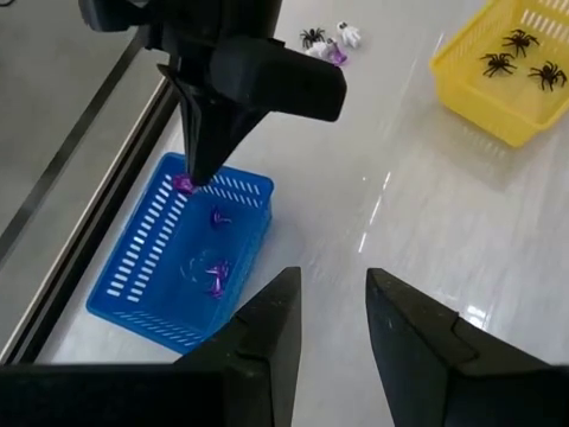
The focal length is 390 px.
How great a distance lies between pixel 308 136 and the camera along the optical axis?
396 millimetres

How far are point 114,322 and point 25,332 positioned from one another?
13.7 centimetres

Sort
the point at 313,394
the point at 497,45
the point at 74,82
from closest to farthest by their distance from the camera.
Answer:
the point at 313,394 < the point at 497,45 < the point at 74,82

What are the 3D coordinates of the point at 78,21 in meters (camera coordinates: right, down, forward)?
(-1.012, -0.943, 1.921)

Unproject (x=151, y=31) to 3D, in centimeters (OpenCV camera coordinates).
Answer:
(-8.0, -10.9, 23.3)

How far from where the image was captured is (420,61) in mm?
400

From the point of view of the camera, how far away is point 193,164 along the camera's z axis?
0.835 ft

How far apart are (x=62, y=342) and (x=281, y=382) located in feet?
1.253

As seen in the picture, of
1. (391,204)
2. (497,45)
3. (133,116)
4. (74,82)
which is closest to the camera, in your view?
(391,204)

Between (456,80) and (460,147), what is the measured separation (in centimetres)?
6.6

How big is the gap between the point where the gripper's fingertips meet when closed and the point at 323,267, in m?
0.236

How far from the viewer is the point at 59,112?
1718 mm

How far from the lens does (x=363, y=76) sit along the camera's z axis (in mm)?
408

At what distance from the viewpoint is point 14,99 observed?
181.1 cm

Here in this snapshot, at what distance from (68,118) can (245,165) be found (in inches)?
63.69

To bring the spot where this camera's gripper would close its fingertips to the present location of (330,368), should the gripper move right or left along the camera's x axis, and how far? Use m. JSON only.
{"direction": "right", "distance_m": 0.023}

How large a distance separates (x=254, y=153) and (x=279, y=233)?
9.3 cm

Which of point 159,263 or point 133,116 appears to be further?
point 133,116

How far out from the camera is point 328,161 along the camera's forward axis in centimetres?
38.0

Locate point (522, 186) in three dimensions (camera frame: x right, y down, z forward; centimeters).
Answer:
(21.0, -2.4, 32.9)

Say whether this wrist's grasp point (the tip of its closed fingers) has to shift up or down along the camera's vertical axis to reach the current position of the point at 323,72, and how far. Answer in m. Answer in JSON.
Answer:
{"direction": "up", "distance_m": 0.085}

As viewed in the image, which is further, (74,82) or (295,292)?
(74,82)

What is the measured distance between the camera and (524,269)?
0.305 meters

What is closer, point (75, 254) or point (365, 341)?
point (365, 341)

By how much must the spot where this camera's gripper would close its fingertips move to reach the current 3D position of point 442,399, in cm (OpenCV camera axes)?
(1.1, 1.0, -4.8)

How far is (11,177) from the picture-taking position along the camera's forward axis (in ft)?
5.381
